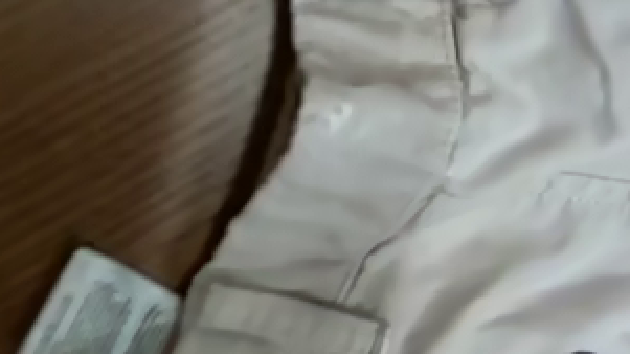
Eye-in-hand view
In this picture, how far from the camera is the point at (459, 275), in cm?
Depth: 20.8 cm.

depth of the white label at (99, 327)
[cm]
18.9 cm, roughly.

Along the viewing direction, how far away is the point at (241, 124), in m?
Somewhere near 0.185 m.

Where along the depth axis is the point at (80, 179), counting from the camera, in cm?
Maybe 17.9 cm.

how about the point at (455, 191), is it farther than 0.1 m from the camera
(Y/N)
Y

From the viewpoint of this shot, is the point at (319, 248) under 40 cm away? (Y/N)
Y

